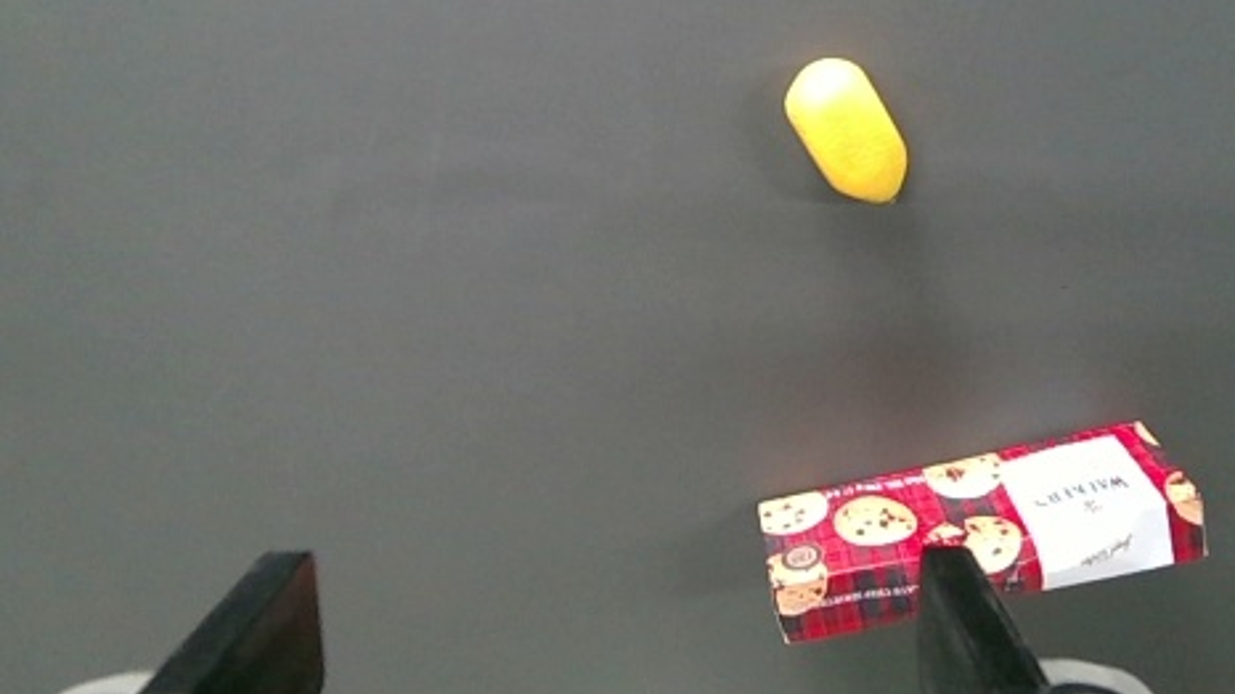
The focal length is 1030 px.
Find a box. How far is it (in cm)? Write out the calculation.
Position in the image: (1087, 507)
Edges: (769, 573), (1192, 484)
Size in pixels = √((1192 - 769)² + (573 - 484)²) = 432 px
Real size ≈ 23.6 cm
Distance from the camera = focal length · real size / size in pixels = 1030 · 23.6 / 432 = 56.3 cm
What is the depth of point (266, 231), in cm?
59.4
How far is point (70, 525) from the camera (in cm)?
63.9
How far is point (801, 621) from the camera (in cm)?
54.6
